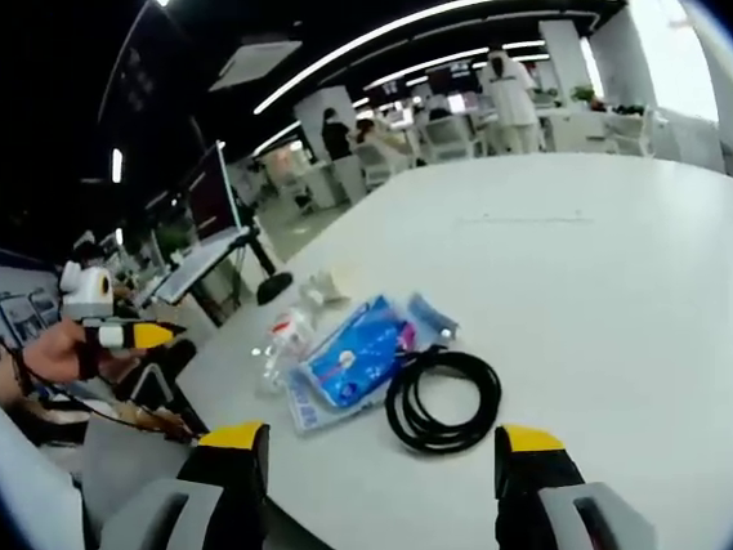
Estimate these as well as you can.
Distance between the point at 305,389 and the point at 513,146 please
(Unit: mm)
approximately 2942 mm
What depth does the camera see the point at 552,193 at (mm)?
approximately 510 mm
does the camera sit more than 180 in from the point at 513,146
no
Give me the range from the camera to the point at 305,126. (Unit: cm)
approximately 432.4 cm
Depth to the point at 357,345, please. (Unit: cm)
approximately 31.4 cm
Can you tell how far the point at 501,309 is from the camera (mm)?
approximately 306 mm
